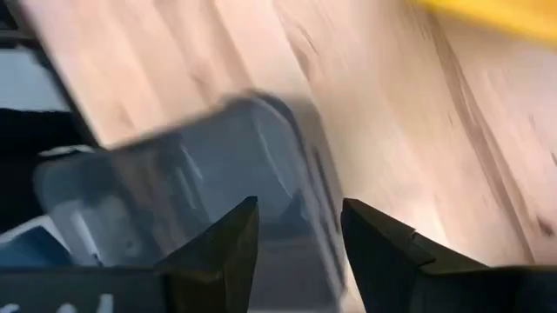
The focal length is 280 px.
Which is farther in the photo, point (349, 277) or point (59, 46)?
point (59, 46)

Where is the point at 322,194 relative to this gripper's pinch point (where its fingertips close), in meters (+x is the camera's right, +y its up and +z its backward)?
(0.028, -0.011, -0.127)

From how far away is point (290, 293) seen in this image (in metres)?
0.262

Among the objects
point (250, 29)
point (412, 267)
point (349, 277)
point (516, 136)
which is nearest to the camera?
point (412, 267)

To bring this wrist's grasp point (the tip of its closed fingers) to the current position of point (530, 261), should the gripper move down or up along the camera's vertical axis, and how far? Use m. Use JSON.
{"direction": "down", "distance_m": 0.054}

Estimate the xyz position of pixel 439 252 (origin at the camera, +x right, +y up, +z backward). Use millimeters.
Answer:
(37, -21, -63)

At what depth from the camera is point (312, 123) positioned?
0.738 feet

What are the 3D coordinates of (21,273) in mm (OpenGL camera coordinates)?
(-30, -14, -33)

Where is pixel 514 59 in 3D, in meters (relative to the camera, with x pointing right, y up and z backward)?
(0.146, 0.061, -0.170)

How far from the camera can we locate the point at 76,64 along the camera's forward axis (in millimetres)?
294

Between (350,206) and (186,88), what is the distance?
209 millimetres

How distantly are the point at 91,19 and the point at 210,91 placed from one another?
0.146 metres

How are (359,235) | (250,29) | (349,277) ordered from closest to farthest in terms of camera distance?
(359,235) < (250,29) < (349,277)

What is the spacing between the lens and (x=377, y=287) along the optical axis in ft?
0.254

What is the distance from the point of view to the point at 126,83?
278 millimetres

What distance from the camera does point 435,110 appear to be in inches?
7.56

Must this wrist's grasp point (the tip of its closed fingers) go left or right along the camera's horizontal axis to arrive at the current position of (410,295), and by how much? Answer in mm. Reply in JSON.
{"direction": "right", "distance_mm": 19}

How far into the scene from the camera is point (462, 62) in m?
0.179

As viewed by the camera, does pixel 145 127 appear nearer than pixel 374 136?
No

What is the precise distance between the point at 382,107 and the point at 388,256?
15.4 centimetres

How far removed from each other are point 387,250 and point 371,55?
0.163 m

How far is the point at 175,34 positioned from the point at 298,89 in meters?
0.121

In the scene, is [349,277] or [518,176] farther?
[349,277]

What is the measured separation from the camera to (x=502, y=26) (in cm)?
15.1

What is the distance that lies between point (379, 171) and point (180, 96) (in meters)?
0.187

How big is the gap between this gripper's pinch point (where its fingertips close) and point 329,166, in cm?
12.5

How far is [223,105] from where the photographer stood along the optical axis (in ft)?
0.812
